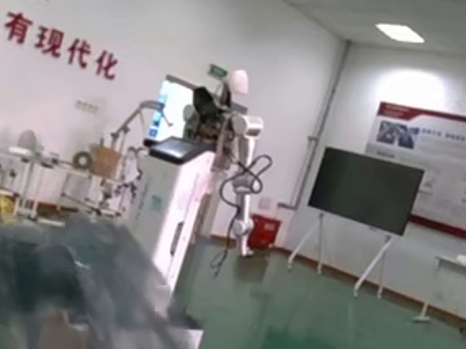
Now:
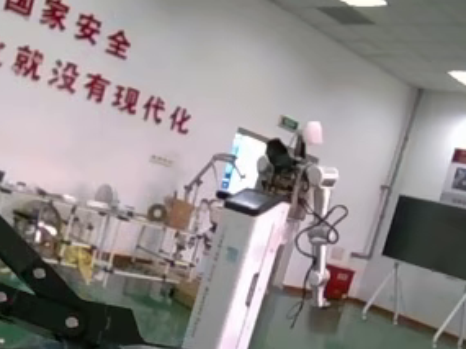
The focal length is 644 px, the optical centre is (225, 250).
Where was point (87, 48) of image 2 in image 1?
out of view
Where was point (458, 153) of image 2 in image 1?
[383, 106]
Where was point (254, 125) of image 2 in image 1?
[183, 72]
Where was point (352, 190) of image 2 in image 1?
[280, 141]
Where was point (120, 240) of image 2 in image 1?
[44, 187]
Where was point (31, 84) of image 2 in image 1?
out of view
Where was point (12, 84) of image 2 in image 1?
out of view
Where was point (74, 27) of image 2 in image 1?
out of view
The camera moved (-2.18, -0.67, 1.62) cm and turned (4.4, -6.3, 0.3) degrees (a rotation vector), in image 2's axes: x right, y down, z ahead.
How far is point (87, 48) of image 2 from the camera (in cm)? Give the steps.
Same point in image 1: out of view, so can't triangulate
Estimated depth ≈ 597.2 cm
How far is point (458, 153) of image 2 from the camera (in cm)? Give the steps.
Same point in image 1: (383, 106)
Lens distortion: small
Corrected for the turn = (383, 106) rotated by (-4.4, 6.3, -0.3) degrees = (457, 152)
Shift in x = 457 - 458 = -1 px, too small to triangulate
Estimated depth ≈ 742.6 cm
